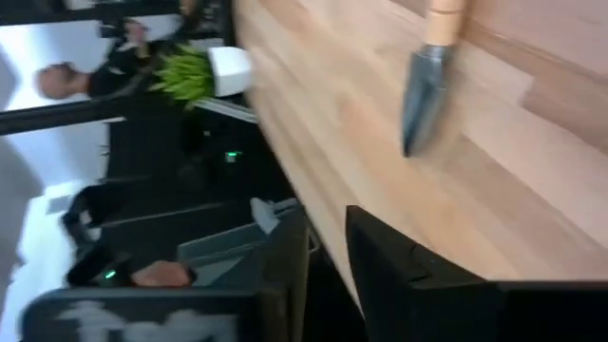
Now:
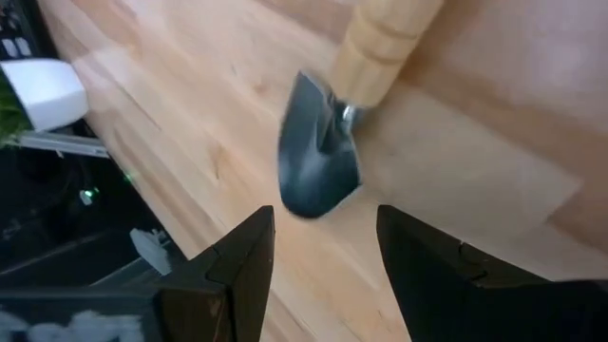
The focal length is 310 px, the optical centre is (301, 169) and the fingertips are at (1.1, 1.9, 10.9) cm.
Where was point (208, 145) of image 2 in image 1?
[337, 96]
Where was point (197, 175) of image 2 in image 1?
[324, 123]
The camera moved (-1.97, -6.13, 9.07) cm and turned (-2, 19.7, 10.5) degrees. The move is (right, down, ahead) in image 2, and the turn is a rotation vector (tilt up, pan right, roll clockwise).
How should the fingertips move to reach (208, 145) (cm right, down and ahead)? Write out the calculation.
Same point in image 1: (337, 96)
Lens distortion: small
Without the rotation = (337, 96) rotated by (2, -19.7, -10.5) degrees = (214, 87)
Shift in y = 87 - 145 = -58 px
Pixels from centre = 87 - 169 = -82 px
Depth = (focal length * move down - pixels from centre * move ahead) / shift = (310 * (-6.13) - (-82) * 9.07) / (-58) = (-1900.3 - (-743.74)) / (-58) = -1156.56 / (-58) = 19.9 cm
Right of the camera = (x - centre x) * depth / focal length = (208 - 301) * 19.9 / 310 = -6.0 cm
Down from the camera = (y - centre y) * depth / focal length = (145 - 169) * 19.9 / 310 = -1.5 cm
From the fingertips = (right, down, depth) - fingertips = (-6.0, -1.5, 19.9) - (1.1, 1.9, 10.9) = (-7.1, -3.4, 9.0) cm
If I closed now, would that point be between the fingertips? no
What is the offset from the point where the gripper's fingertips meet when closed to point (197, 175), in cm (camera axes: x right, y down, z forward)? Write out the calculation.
Same point in image 1: (324, 123)
Lens distortion: small
Without the rotation = (324, 123) rotated by (2, -19.7, -10.5) degrees = (205, 116)
Shift in y = 116 - 175 = -59 px
Pixels from centre = 116 - 169 = -53 px
Depth = (focal length * move down - pixels from centre * move ahead) / shift = (310 * (-6.13) - (-53) * 9.07) / (-59) = (-1900.3 - (-480.71)) / (-59) = -1419.59 / (-59) = 24.1 cm
Right of the camera = (x - centre x) * depth / focal length = (197 - 301) * 24.1 / 310 = -8.1 cm
Down from the camera = (y - centre y) * depth / focal length = (175 - 169) * 24.1 / 310 = 0.5 cm
From the fingertips = (right, down, depth) - fingertips = (-8.1, 0.5, 24.1) - (1.1, 1.9, 10.9) = (-9.2, -1.4, 13.2) cm
If I closed now, would that point be between the fingertips? no
